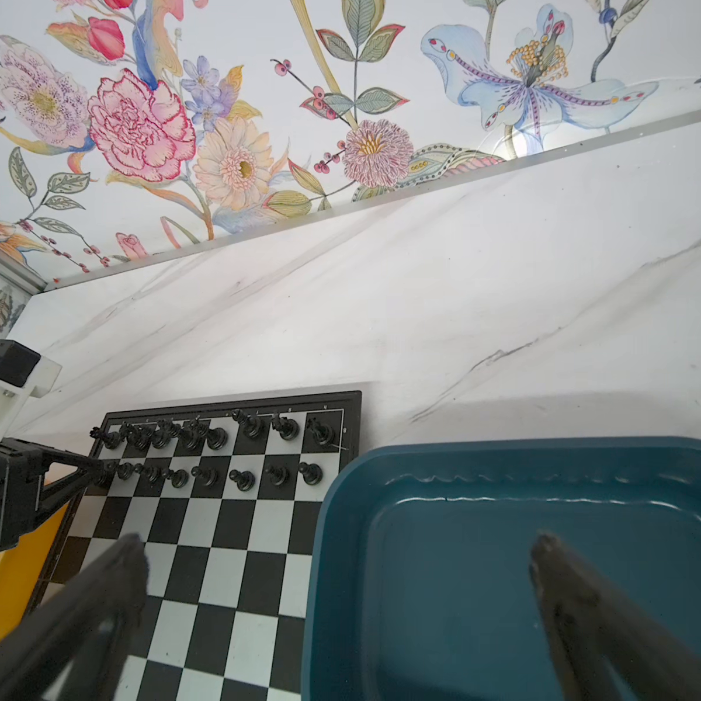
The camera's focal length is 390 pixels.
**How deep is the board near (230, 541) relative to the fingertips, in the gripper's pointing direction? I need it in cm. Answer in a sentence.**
Along the tool axis, the board near (230, 541) sits beyond the tool tip by 15.1 cm.

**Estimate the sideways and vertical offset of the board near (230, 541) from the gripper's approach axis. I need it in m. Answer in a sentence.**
Aligning the claw with the board near (230, 541) in the gripper's own frame takes 0.082 m left and 0.197 m down.

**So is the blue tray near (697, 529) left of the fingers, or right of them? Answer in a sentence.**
Relative to the end effector, the blue tray near (697, 529) falls on the right.

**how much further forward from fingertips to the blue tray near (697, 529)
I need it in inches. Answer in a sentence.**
The forward distance from the fingertips along the approach axis to the blue tray near (697, 529) is 3.6 in.

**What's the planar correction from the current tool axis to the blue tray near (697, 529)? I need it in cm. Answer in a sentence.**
To line the gripper up with the blue tray near (697, 529) in its own frame, it should move 21.2 cm right and 11.0 cm down.

